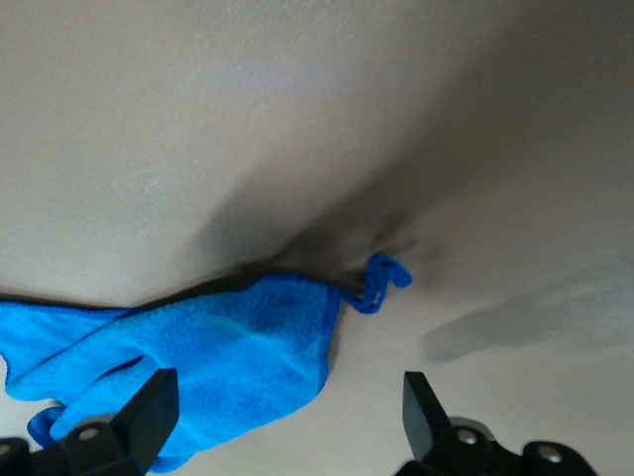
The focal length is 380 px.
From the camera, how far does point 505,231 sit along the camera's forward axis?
11.5cm

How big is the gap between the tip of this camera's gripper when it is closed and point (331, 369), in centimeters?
3.4

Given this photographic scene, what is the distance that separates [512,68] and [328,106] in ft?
0.146

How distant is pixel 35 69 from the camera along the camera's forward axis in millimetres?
114

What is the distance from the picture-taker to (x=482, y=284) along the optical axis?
13.1 cm

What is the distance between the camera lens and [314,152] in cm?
11.2

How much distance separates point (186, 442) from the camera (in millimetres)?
266

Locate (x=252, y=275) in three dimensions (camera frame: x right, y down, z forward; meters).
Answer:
(-0.028, 0.015, 0.158)

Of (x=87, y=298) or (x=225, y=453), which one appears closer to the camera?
(x=87, y=298)

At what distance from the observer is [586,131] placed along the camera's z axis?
0.091 meters

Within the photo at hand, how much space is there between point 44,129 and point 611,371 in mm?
224

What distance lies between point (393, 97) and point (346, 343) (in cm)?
11.4

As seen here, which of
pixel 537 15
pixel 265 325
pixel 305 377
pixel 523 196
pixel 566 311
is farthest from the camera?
pixel 305 377

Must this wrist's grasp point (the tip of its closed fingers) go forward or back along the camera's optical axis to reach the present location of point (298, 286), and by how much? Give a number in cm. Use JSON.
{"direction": "back", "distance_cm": 1.9}

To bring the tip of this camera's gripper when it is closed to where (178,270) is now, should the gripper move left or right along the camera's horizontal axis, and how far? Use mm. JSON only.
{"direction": "left", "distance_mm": 50}

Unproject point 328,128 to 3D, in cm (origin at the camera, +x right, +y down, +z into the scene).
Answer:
(0.2, -3.1, 10.6)

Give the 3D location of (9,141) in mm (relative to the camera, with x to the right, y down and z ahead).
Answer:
(-111, -35, 136)

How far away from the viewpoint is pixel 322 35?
0.295 feet

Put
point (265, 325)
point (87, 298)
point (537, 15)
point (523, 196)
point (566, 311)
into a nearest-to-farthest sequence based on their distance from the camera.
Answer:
point (537, 15) < point (523, 196) < point (566, 311) < point (265, 325) < point (87, 298)

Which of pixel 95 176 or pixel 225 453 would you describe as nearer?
pixel 95 176

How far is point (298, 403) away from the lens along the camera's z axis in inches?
7.77

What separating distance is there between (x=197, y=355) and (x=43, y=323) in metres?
0.108

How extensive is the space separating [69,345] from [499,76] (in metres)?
0.269

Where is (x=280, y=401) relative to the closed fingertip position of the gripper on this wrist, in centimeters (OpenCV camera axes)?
(-1.0, 2.5, 3.7)

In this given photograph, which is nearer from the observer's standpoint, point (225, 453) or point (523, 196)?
point (523, 196)

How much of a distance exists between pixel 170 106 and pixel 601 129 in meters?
0.114

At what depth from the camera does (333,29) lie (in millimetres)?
89
